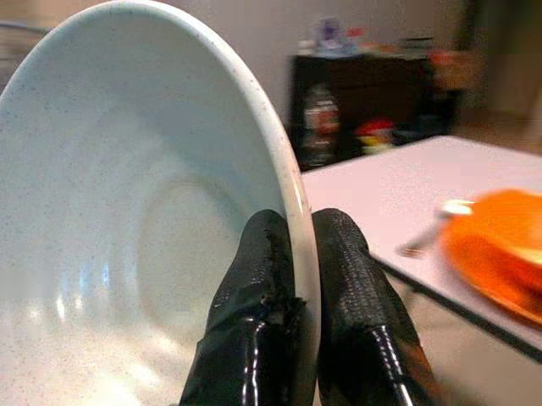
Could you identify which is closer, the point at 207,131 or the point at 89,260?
the point at 207,131

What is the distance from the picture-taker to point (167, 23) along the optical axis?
3.27 inches

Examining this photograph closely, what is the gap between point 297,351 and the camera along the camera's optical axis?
0.062m

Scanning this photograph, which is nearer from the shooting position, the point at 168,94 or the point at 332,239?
the point at 332,239

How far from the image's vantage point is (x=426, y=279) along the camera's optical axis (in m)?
0.382

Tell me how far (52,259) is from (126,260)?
0.034m

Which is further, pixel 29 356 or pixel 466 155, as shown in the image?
pixel 466 155

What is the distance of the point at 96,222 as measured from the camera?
0.489 feet

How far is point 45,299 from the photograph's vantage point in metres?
0.148

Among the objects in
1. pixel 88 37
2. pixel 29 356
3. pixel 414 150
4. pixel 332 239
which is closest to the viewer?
pixel 332 239

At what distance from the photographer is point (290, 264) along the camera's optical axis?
0.067 m

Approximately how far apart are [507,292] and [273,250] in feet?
1.253

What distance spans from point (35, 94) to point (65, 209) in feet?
0.159

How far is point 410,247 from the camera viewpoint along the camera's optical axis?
1.438ft

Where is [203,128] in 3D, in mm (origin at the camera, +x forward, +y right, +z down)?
(115, -23, -24)

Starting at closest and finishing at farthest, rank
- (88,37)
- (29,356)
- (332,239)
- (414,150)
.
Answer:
(332,239) → (88,37) → (29,356) → (414,150)

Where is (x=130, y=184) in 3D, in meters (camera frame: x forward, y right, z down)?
(0.143, -0.059, -0.006)

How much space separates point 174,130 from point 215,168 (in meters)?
0.022

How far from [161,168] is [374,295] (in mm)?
101

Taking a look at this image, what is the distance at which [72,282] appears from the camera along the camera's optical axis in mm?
150

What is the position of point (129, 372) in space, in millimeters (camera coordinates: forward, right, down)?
(137, -57, 69)

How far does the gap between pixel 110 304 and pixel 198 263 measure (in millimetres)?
50

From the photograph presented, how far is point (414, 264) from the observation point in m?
0.407
